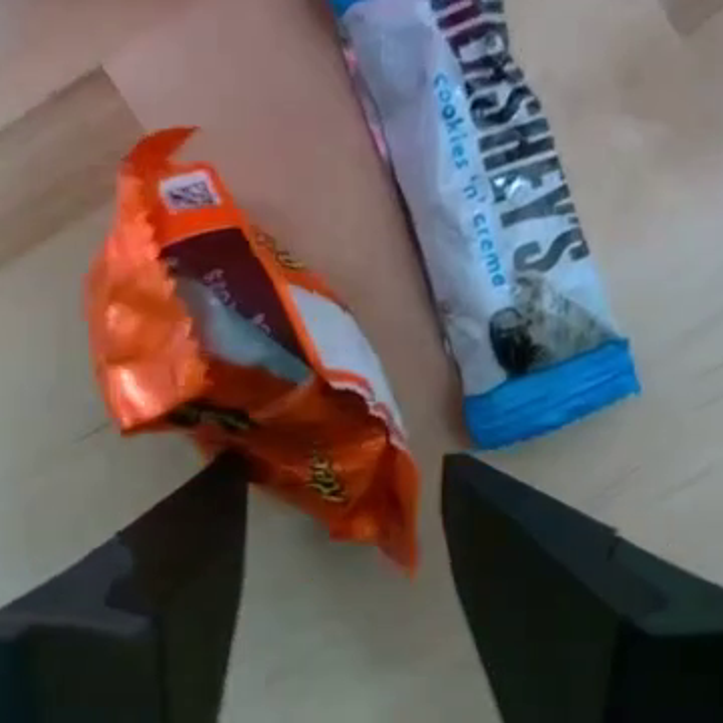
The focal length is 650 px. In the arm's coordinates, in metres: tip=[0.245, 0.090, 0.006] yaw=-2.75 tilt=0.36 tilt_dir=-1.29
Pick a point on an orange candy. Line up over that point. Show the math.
Orange candy: pixel (242, 362)
Where the gripper would land: (346, 480)
Gap right in the picture ≈ -0.017 m
Gap up in the picture ≈ 0.019 m
Picture right, in the arm's axes = (cos(yaw), sin(yaw)) = (cos(-2.75), sin(-2.75)) = (-0.924, -0.382)
Picture up, in the arm's axes = (-sin(yaw), cos(yaw)) = (0.382, -0.924)
Move = gap right × picture right + gap up × picture up = -0.017 × (-0.924, -0.382) + 0.019 × (0.382, -0.924) = (0.023, -0.011) m
New position = tip + move = (0.245, 0.090) + (0.023, -0.011) = (0.268, 0.079) m
Length of the move = √(0.023² + (-0.011)²) = 0.025 m
Lined up before the move (within 0.02 m)? 0.025 ≥ 0.02, so no
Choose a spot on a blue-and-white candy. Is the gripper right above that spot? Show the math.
Blue-and-white candy: pixel (493, 221)
Where the gripper would land: (346, 480)
Gap right in the picture ≈ 0.026 m
Gap up in the picture ≈ 0.044 m
Picture right, in the arm's axes = (cos(yaw), sin(yaw)) = (cos(-2.75), sin(-2.75)) = (-0.924, -0.382)
Picture up, in the arm's axes = (-sin(yaw), cos(yaw)) = (0.382, -0.924)
Move = gap right × picture right + gap up × picture up = 0.026 × (-0.924, -0.382) + 0.044 × (0.382, -0.924) = (-0.007, -0.051) m
New position = tip + move = (0.245, 0.090) + (-0.007, -0.051) = (0.238, 0.039) m
Length of the move = √((-0.007)² + (-0.051)²) = 0.051 m
Lined up (within 0.02 m)? 0.051 ≥ 0.02, so no
